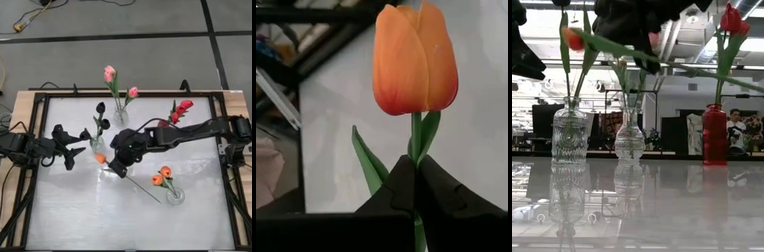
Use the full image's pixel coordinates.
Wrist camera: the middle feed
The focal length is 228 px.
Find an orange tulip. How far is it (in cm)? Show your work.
Location: (415, 57)
Edge pixels: (373, 61), (453, 53)
Size in the image = √((453 - 373)² + (61 - 53)²) = 80 px
Real size ≈ 3.4 cm
Depth = focal length · real size / size in the image = 228 · 3.4 / 80 = 9.7 cm
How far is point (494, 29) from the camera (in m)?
0.29
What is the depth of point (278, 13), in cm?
38.0
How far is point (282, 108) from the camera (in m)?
0.46
